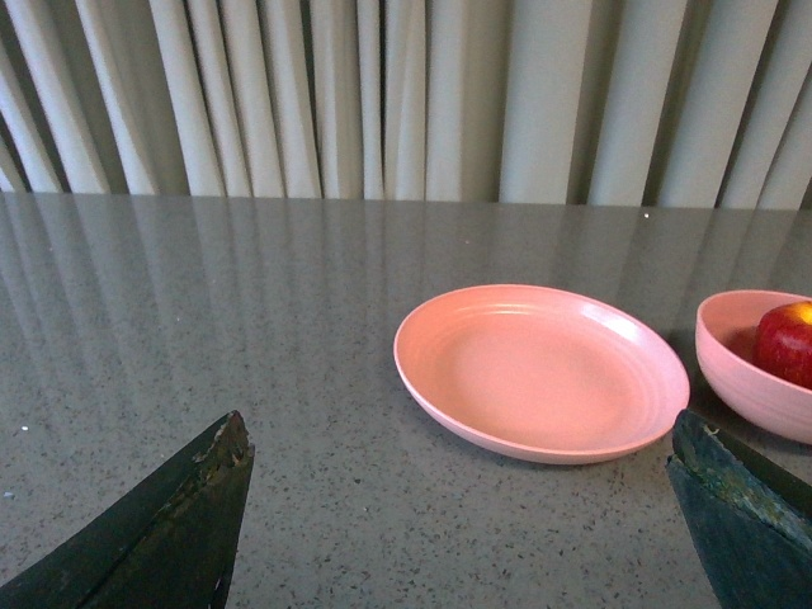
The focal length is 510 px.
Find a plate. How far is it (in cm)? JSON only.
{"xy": [539, 371], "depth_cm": 36.6}
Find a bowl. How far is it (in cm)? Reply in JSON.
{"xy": [742, 382], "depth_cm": 28.9}
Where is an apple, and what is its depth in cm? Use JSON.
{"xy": [787, 344], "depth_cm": 31.4}
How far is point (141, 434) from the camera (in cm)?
30.8
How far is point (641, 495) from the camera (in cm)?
27.4
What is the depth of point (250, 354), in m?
0.385
